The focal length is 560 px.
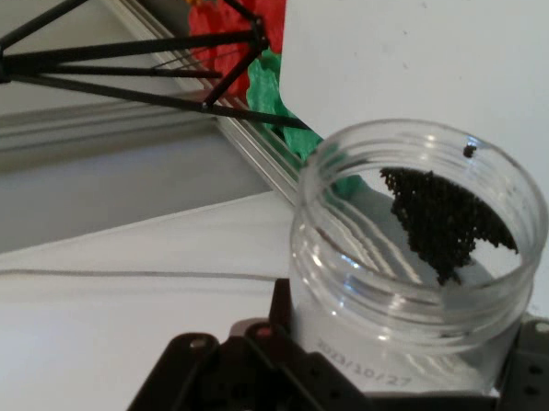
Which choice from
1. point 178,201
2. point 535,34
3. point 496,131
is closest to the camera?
point 535,34

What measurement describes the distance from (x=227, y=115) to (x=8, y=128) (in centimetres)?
42.9

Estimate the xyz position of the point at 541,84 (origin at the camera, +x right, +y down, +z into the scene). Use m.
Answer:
(0.235, -0.108, 0.499)

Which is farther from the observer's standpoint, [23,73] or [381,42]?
[23,73]

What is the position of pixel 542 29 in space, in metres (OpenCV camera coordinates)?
(0.230, -0.152, 0.486)

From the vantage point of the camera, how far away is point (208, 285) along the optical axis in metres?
0.854

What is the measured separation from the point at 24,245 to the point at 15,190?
0.509 feet

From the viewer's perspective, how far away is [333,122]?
795 mm

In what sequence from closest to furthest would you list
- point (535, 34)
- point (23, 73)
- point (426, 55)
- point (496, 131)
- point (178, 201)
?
point (535, 34) → point (496, 131) → point (426, 55) → point (23, 73) → point (178, 201)

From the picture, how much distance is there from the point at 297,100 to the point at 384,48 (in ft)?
0.745

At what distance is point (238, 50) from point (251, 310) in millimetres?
564

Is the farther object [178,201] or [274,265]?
[178,201]

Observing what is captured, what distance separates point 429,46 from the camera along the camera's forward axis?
605mm

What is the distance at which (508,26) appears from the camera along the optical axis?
0.514m

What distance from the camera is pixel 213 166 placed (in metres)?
1.120

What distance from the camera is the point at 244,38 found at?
1003mm

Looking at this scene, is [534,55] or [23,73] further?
[23,73]

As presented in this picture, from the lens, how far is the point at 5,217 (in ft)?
3.046

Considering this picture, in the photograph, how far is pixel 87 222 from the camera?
3.089ft

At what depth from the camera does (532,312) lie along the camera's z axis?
0.562 meters

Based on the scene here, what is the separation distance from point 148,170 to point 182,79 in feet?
1.118

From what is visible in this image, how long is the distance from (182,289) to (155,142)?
16.99 inches

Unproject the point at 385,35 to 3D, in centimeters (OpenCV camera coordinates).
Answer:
(13.1, -20.1, 66.2)
